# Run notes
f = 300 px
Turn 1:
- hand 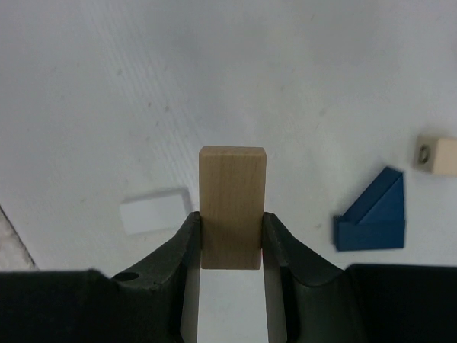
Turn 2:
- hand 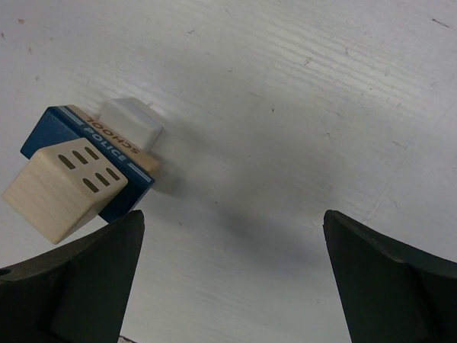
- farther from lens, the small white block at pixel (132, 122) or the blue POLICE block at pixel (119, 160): The small white block
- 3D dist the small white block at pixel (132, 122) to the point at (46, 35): 7 cm
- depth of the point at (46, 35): 17 cm
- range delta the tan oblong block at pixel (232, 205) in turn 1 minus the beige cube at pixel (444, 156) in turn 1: -9 cm
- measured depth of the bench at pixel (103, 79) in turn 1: 25 cm
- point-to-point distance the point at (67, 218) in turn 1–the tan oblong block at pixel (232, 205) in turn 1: 21 cm
